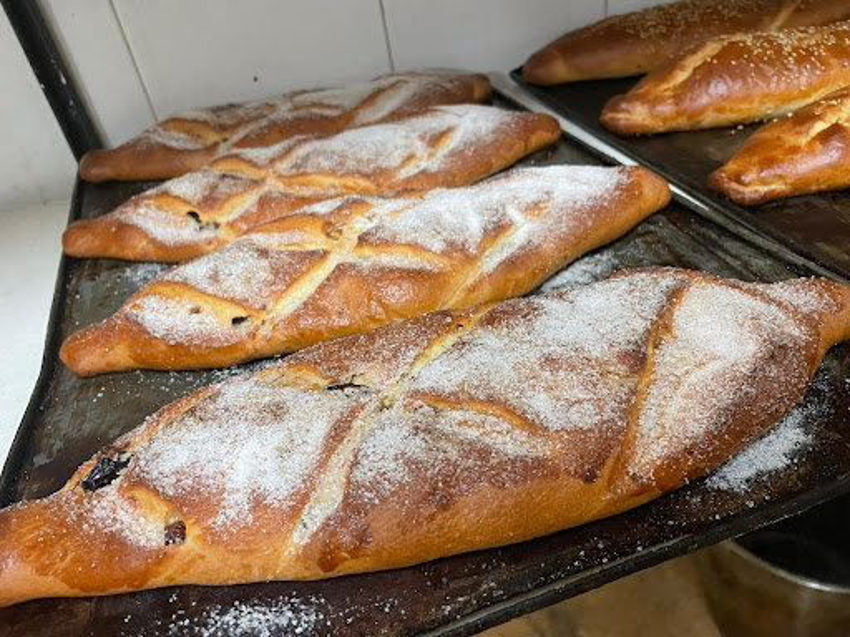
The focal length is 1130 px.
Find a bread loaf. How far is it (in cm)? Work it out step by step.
Position in the image: (369, 266)
Edge pixels: (65, 350), (663, 186)
Size in pixels = sqrt((663 - 65)**2 + (350 - 186)**2) = 620 px
Real size ~ 36.0 cm
Distance from the camera = focal length * real size / size in pixels = 1130 * 36.0 / 620 = 65.6 cm
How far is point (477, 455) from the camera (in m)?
0.53
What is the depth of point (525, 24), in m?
0.93
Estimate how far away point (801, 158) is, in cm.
69.4
